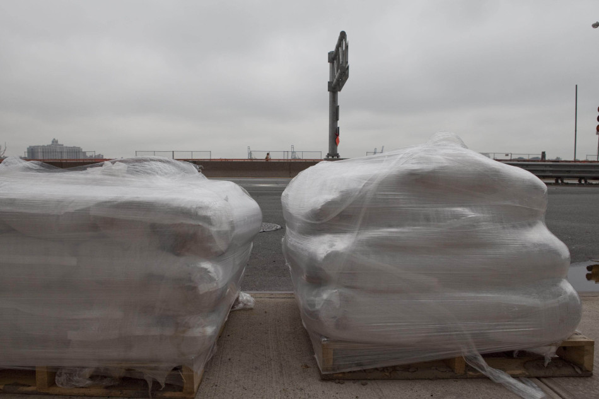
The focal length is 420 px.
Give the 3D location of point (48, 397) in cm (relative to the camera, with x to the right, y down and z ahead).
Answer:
(-119, 94, 200)

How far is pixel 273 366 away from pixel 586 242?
5.53 m

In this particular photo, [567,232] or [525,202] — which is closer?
[525,202]

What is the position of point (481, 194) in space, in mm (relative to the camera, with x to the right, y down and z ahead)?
(961, -27, 2232)

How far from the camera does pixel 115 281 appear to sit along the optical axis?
1944 millimetres

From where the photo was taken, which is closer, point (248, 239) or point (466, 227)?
point (466, 227)

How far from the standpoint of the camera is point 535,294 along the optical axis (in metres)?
2.17

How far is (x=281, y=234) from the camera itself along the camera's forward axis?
241 inches

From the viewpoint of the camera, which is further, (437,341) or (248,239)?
(248,239)

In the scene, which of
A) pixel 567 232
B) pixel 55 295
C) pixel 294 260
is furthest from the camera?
pixel 567 232

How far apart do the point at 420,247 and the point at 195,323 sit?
3.81 ft

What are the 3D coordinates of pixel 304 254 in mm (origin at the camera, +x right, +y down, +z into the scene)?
(29, 302, 2299)

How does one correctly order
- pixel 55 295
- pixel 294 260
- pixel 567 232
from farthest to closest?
pixel 567 232, pixel 294 260, pixel 55 295

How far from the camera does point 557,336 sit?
2.19m

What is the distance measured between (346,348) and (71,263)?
1384 mm

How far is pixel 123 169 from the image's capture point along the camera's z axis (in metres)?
2.32

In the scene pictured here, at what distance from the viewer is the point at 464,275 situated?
2.14m

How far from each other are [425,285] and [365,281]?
31 cm

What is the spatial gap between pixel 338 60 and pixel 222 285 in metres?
13.2

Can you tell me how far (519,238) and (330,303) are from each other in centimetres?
104

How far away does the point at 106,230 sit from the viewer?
196cm

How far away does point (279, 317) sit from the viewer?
3045mm

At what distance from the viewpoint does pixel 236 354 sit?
246cm
